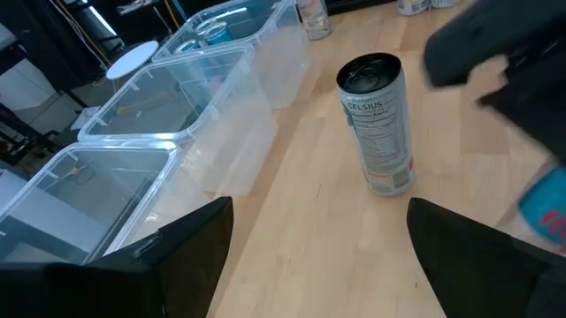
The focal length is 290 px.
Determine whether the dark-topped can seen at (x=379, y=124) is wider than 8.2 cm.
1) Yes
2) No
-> 2)
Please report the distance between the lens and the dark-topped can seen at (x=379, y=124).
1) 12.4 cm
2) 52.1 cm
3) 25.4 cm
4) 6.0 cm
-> 3)
